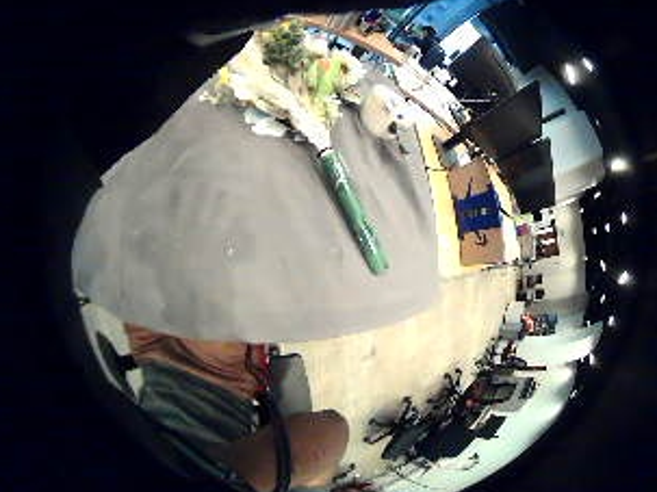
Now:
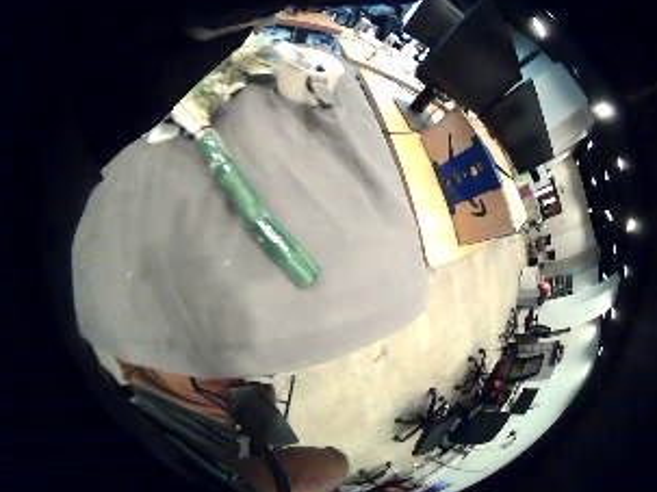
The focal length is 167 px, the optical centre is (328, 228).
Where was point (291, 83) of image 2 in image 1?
[376, 121]
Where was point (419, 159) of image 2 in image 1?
[444, 192]
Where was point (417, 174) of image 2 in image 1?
[440, 204]
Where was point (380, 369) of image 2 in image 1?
[366, 368]
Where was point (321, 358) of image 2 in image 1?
[375, 322]
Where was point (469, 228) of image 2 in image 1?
[471, 254]
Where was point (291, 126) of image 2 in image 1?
[371, 154]
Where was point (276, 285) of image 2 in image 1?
[361, 266]
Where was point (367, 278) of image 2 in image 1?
[408, 272]
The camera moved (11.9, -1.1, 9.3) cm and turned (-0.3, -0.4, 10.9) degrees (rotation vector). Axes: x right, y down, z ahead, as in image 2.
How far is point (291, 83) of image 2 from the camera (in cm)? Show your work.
Match in image 1: (376, 121)
Lens distortion: too large to triangulate
Depth by eye ≈ 21.9 cm
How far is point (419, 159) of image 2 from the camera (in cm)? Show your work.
Match in image 1: (444, 192)
Lens distortion: too large to triangulate
Depth by eye ≈ 39.0 cm
